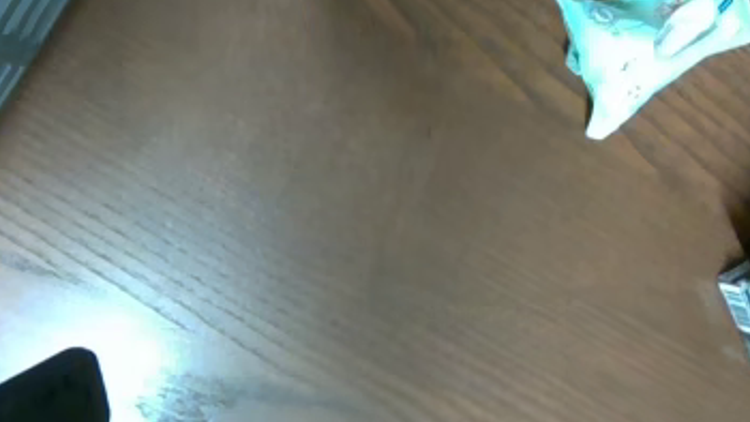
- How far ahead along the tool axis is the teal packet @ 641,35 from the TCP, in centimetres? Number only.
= 26.9
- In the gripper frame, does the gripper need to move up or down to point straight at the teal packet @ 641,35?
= down
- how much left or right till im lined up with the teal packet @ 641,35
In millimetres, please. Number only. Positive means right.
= 103
